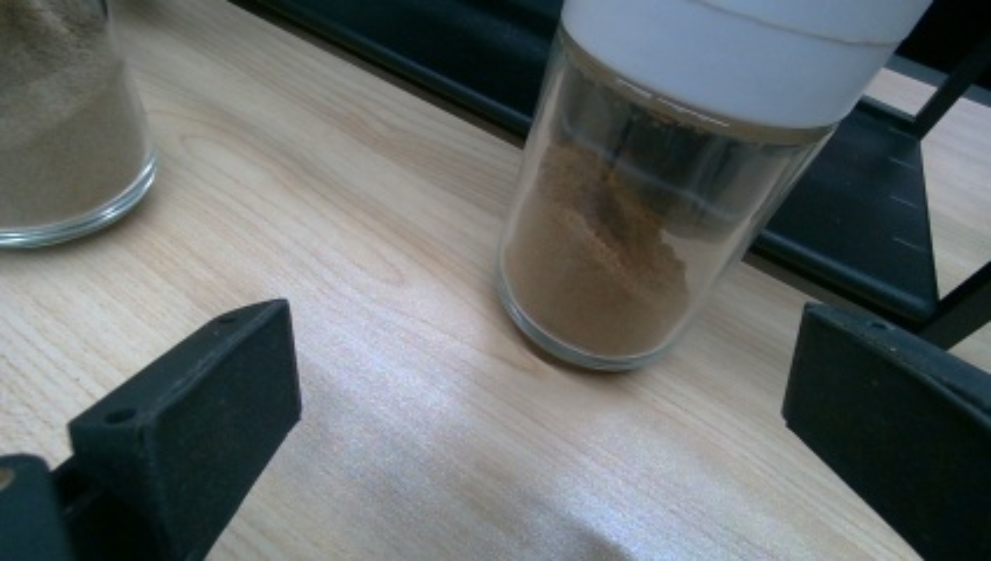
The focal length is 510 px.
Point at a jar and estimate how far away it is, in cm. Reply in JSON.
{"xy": [700, 94], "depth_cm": 8.2}
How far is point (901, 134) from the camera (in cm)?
29.3
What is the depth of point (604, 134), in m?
0.097
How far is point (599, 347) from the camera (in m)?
0.135
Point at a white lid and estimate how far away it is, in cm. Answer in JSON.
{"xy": [772, 64], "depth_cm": 7.7}
